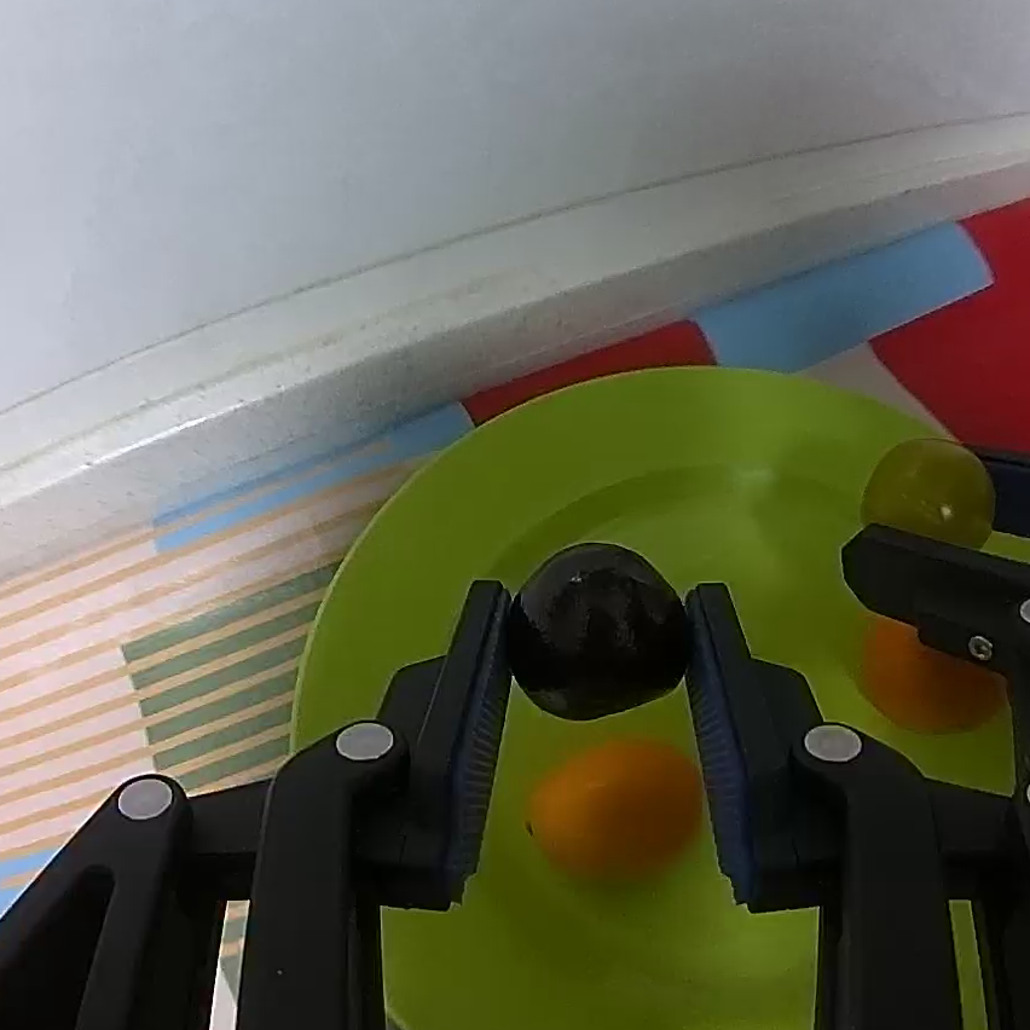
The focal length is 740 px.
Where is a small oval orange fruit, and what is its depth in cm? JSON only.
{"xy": [615, 814], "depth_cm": 13.4}
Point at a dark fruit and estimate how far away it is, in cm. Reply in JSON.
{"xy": [595, 629], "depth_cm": 10.3}
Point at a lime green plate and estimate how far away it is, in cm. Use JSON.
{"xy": [636, 1016], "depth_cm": 12.0}
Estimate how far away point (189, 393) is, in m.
0.190
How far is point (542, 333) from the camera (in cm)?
23.3
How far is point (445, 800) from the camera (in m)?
0.071
